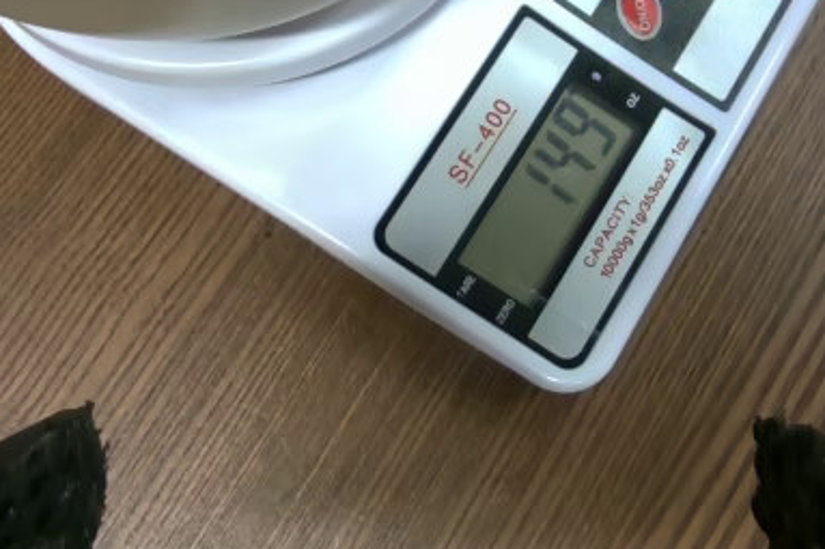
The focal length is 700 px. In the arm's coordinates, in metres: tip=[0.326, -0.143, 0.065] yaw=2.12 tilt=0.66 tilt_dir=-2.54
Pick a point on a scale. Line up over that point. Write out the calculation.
Scale: at (483, 121)
Spot straight below the gripper: (453, 408)
Gap right in the picture: about 0.007 m
Gap up in the picture: about 0.066 m
Picture right, in the arm's axes = (cos(yaw), sin(yaw)) = (cos(2.12), sin(2.12)) = (-0.522, 0.853)
Picture up, in the arm's axes = (-sin(yaw), cos(yaw)) = (-0.853, -0.522)
Move = gap right * picture right + gap up * picture up = 0.007 * (-0.522, 0.853) + 0.066 * (-0.853, -0.522) = (-0.060, -0.028) m
New position = tip + move = (0.326, -0.143) + (-0.060, -0.028) = (0.266, -0.171) m
Length of the move = sqrt((-0.060)^2 + (-0.028)^2) = 0.066 m
Lined up already (within 0.02 m)? 0.066 >= 0.02, so no
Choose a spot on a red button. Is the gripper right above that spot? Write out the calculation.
Red button: at (638, 1)
Spot straight below the gripper: (453, 408)
Gap right in the picture: about 0.045 m
Gap up in the picture: about 0.098 m
Picture right, in the arm's axes = (cos(yaw), sin(yaw)) = (cos(2.12), sin(2.12)) = (-0.522, 0.853)
Picture up, in the arm's axes = (-sin(yaw), cos(yaw)) = (-0.853, -0.522)
Move = gap right * picture right + gap up * picture up = 0.045 * (-0.522, 0.853) + 0.098 * (-0.853, -0.522) = (-0.107, -0.013) m
New position = tip + move = (0.326, -0.143) + (-0.107, -0.013) = (0.219, -0.156) m
Length of the move = sqrt((-0.107)^2 + (-0.013)^2) = 0.108 m
Lined up (within 0.02 m)? 0.108 >= 0.02, so no
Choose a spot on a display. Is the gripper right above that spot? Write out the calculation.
Display: at (569, 158)
Spot straight below the gripper: (453, 408)
Gap right in the picture: about 0.027 m
Gap up in the picture: about 0.058 m
Picture right, in the arm's axes = (cos(yaw), sin(yaw)) = (cos(2.12), sin(2.12)) = (-0.522, 0.853)
Picture up, in the arm's axes = (-sin(yaw), cos(yaw)) = (-0.853, -0.522)
Move = gap right * picture right + gap up * picture up = 0.027 * (-0.522, 0.853) + 0.058 * (-0.853, -0.522) = (-0.064, -0.007) m
New position = tip + move = (0.326, -0.143) + (-0.064, -0.007) = (0.262, -0.150) m
Length of the move = sqrt((-0.064)^2 + (-0.007)^2) = 0.064 m
Lined up (within 0.02 m)? 0.064 >= 0.02, so no
